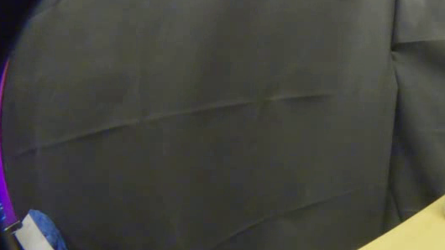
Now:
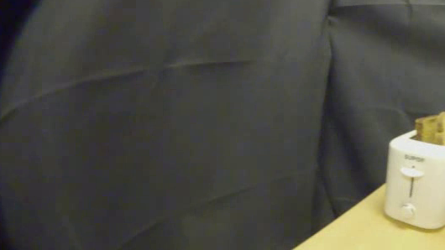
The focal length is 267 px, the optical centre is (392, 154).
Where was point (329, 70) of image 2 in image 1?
[397, 101]
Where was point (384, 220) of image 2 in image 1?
[444, 220]
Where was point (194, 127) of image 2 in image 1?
[289, 148]
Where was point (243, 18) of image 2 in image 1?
[323, 59]
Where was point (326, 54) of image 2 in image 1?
[393, 87]
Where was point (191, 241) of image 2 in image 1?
[279, 238]
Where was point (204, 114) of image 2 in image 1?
[298, 137]
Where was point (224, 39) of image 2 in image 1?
[309, 77]
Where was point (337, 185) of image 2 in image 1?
[404, 196]
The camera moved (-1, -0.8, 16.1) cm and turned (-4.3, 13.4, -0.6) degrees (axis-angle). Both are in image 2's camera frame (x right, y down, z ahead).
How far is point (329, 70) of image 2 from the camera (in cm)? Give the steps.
Match in image 1: (397, 101)
Lens distortion: too large to triangulate
Depth by eye ≈ 85.9 cm
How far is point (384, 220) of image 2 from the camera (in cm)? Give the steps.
Match in image 1: (444, 220)
Lens distortion: too large to triangulate
Depth by eye ≈ 52.9 cm
